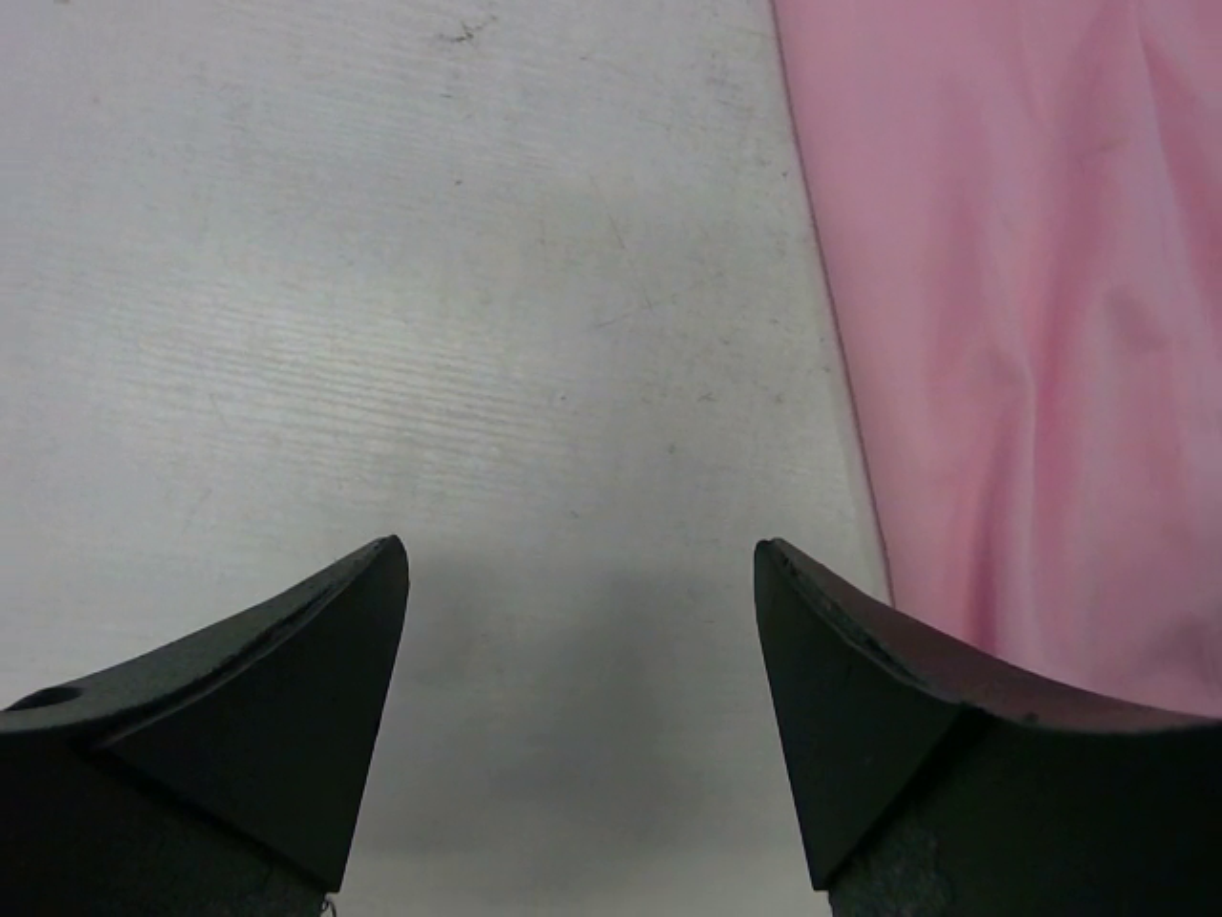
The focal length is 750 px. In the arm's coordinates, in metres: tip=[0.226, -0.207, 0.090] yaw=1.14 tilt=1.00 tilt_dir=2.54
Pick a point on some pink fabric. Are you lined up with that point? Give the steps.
Pink fabric: at (1012, 157)
Going straight down, the gripper lands at: (528, 547)
Gap right in the image ≈ 0.168 m
Gap up in the image ≈ 0.138 m
Image right, in the arm's axes = (cos(yaw), sin(yaw)) = (cos(1.14), sin(1.14)) = (0.418, 0.909)
Image up, in the arm's axes = (-sin(yaw), cos(yaw)) = (-0.909, 0.418)
Move = gap right × image right + gap up × image up = 0.168 × (0.418, 0.909) + 0.138 × (-0.909, 0.418) = (-0.055, 0.210) m
Target = tip + move = (0.226, -0.207) + (-0.055, 0.210) = (0.171, 0.003) m
Distance to move = √((-0.055)² + 0.210²) = 0.217 m
Lined up (within 0.02 m)? 0.217 ≥ 0.02, so no
